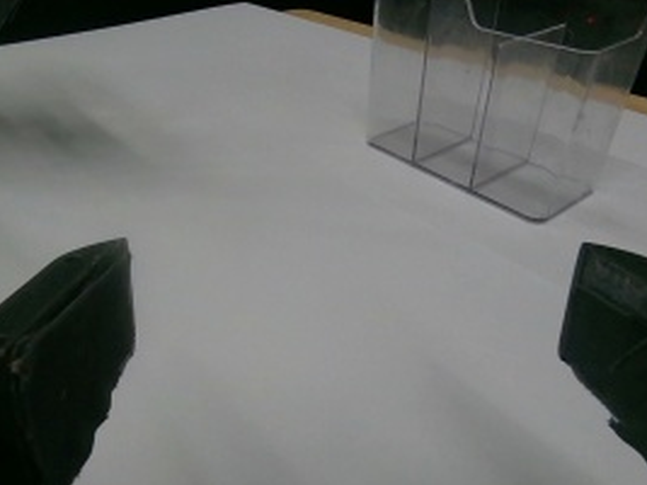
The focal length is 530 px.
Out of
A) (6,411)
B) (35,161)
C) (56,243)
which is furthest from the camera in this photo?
(35,161)

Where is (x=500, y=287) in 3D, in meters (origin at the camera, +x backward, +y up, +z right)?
(-0.231, -0.019, 0.076)

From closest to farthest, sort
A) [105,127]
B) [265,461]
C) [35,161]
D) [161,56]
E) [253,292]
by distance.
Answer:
[265,461], [253,292], [35,161], [105,127], [161,56]

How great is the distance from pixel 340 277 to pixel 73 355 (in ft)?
0.559

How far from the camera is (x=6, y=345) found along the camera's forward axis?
0.058 metres

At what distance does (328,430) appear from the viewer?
6.75 inches

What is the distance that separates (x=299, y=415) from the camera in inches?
6.92

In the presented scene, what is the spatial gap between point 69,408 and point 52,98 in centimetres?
41.2

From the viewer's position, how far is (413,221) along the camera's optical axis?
0.273 metres

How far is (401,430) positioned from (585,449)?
0.057m

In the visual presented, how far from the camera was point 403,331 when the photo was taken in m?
0.209

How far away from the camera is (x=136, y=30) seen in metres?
0.579

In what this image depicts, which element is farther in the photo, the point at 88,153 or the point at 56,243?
the point at 88,153

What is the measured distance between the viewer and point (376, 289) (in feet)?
0.751

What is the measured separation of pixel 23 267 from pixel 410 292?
17.8cm

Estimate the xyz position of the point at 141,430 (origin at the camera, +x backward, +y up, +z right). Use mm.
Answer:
(-170, -62, -60)

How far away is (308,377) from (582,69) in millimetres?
172

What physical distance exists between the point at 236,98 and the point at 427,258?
236 millimetres

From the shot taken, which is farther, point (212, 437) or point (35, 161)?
point (35, 161)

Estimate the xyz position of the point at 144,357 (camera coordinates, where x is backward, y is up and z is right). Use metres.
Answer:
(-0.195, -0.044, -0.068)

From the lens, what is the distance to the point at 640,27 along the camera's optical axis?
9.53 inches

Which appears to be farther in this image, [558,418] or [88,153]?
[88,153]

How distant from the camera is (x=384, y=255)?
24.8 cm
